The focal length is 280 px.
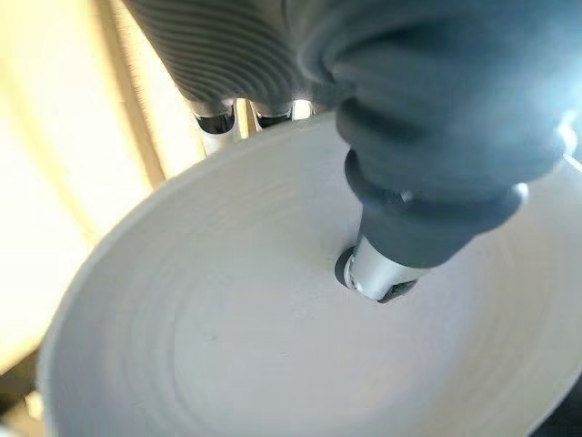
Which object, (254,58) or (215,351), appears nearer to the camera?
(254,58)

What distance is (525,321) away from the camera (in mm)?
147

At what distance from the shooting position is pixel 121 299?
98mm

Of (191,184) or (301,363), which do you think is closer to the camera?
(191,184)

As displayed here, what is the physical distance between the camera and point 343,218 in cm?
11.1

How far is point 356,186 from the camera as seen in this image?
7.4 centimetres

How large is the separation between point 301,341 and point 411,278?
7.0 cm

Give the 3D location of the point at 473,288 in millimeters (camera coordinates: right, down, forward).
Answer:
(91, 27, 146)

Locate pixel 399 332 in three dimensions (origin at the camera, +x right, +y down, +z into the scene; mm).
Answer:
(56, 52, 153)

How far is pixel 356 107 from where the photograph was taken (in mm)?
58

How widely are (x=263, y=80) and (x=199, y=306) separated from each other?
8.8cm

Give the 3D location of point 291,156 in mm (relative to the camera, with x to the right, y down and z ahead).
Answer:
(-1, -23, 81)

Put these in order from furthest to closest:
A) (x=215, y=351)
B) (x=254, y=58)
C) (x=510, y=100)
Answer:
(x=215, y=351) > (x=254, y=58) > (x=510, y=100)

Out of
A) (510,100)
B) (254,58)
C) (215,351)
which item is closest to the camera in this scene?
(510,100)

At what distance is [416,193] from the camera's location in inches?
2.55

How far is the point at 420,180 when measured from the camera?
0.202 ft

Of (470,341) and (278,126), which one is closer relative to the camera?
(278,126)

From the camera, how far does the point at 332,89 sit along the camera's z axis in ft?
0.228

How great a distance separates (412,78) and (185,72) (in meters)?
0.068

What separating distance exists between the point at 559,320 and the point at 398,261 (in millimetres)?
120

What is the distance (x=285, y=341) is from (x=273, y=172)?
0.089 metres

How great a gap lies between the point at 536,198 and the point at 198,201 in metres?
0.131

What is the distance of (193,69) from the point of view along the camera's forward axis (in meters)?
0.083
